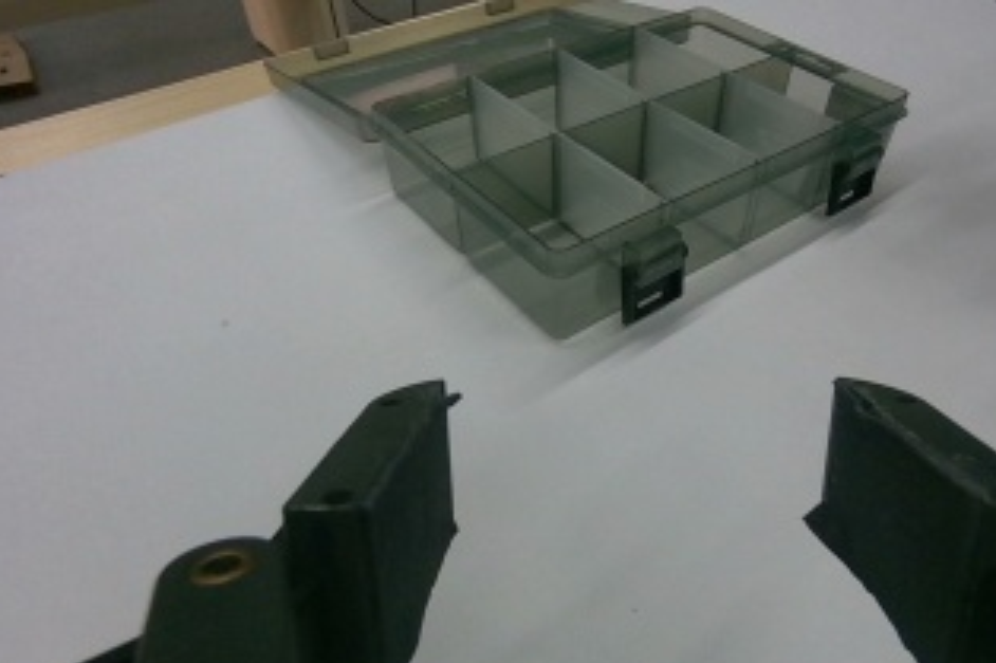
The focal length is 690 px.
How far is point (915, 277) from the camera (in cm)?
28.2
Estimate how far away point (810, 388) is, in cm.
23.8
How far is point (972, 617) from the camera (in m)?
0.072
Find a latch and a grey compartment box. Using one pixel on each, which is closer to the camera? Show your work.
Latch: pixel (655, 255), depth ~ 23.5 cm
Grey compartment box: pixel (715, 150), depth ~ 27.2 cm
Comparison: 23.5 < 27.2
Closer: latch
